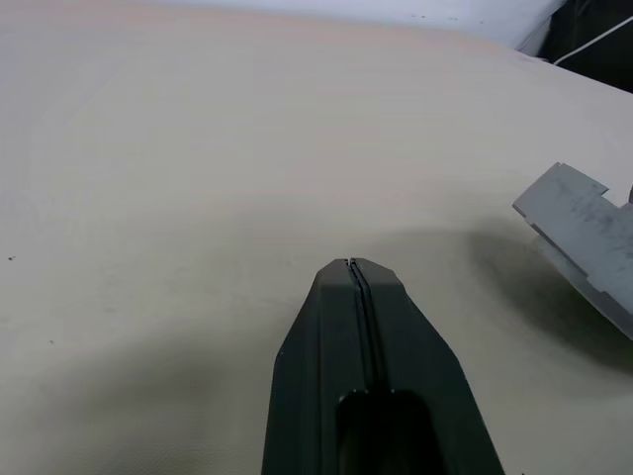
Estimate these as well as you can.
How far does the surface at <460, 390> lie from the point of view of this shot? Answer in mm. 61 millimeters.
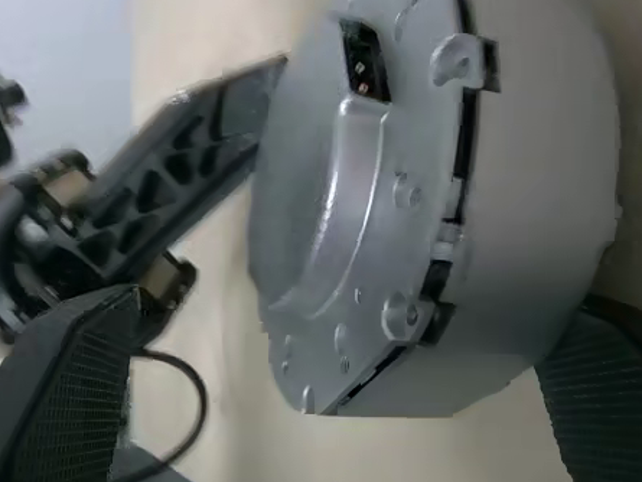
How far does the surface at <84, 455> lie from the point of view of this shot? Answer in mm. 72 millimeters.
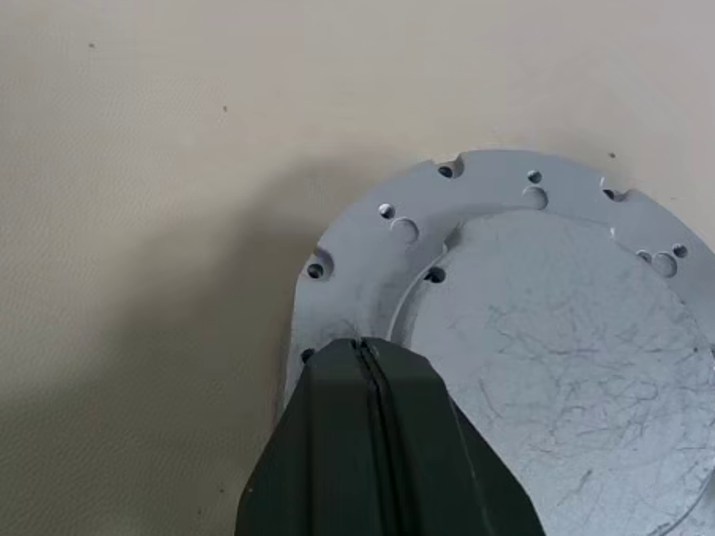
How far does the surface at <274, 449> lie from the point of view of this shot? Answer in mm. 69 millimeters.
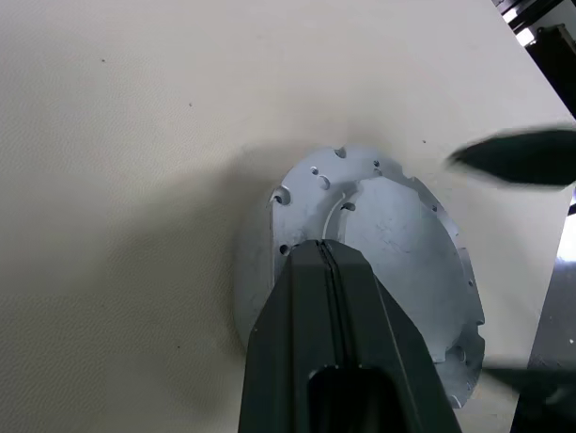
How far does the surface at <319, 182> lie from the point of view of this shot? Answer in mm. 119 millimeters.
